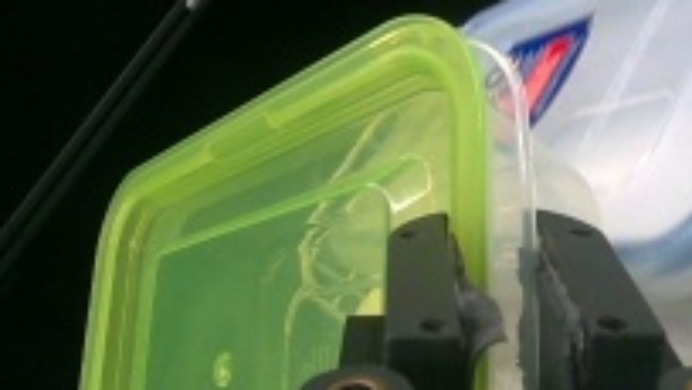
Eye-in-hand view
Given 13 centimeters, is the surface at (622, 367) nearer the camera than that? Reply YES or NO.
YES.
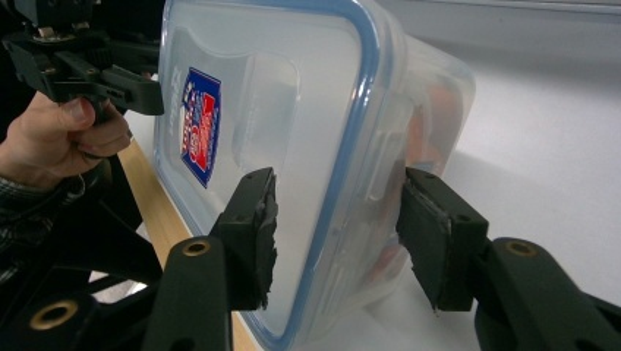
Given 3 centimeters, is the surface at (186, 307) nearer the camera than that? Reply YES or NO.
NO.
